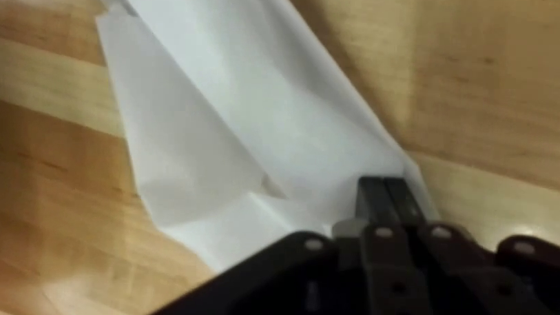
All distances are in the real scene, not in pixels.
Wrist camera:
Between the spot at pixel (195, 171) and the spot at pixel (189, 66), the distance is 3.9 cm.
The distance separating the spot at pixel (75, 86) and the spot at pixel (555, 158) is roughly 17.6 cm.
Measured from the camera, the closer of the spot at pixel (555, 158) and the spot at pixel (189, 66) is the spot at pixel (555, 158).
Comparing the spot at pixel (379, 32) with the spot at pixel (75, 86), the object at greater depth is the spot at pixel (75, 86).
